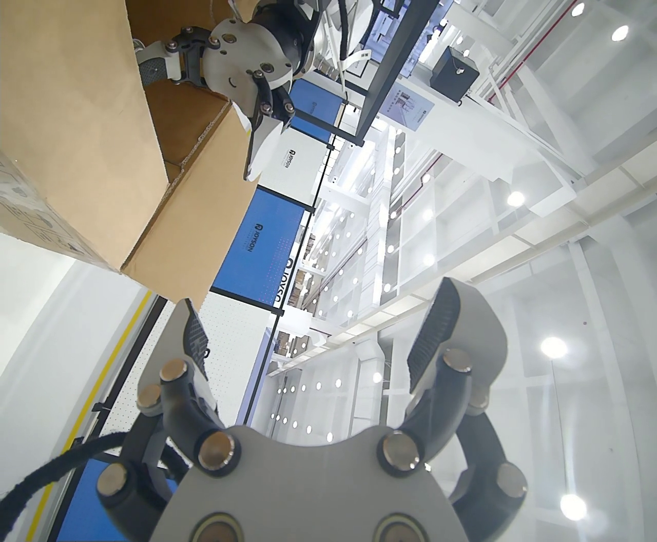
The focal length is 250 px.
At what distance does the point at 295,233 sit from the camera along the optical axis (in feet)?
9.324

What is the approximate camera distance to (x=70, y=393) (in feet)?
4.964

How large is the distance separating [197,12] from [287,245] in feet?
8.131

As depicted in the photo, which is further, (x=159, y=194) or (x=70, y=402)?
(x=70, y=402)

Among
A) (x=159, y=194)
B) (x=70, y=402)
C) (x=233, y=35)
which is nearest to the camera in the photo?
(x=233, y=35)

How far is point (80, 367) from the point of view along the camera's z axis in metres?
1.541

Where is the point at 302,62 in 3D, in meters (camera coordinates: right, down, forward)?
(-0.014, -0.215, 0.238)

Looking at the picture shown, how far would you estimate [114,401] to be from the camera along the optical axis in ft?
5.823

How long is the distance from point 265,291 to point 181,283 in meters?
2.169

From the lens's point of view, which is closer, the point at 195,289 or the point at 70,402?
the point at 195,289

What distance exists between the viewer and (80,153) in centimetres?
16.1

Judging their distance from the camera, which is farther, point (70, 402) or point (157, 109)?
point (70, 402)

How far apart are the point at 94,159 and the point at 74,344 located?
183.7 cm

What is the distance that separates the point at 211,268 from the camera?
1.243ft

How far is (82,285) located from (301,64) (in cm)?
168.4

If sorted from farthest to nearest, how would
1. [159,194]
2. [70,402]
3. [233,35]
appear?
[70,402]
[159,194]
[233,35]

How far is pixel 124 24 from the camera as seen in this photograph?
0.481 ft

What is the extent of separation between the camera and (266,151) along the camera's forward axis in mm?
209

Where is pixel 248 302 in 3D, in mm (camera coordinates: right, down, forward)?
(-653, 285, 2369)

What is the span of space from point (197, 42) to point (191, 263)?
0.800 feet

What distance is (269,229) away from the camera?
9.033ft

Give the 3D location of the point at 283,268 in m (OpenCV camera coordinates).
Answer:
(-0.364, -0.038, 2.622)

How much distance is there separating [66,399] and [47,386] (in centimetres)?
28.2
